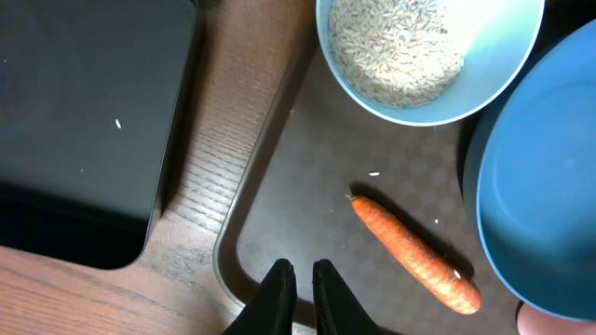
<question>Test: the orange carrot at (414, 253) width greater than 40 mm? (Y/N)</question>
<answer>N</answer>
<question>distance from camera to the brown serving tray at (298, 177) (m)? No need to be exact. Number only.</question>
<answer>0.22</answer>
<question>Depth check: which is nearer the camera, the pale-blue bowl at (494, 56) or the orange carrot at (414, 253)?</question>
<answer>pale-blue bowl</answer>
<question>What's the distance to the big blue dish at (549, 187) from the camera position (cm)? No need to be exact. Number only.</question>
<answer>23</answer>
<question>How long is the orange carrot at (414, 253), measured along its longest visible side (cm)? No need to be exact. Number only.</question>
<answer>12</answer>
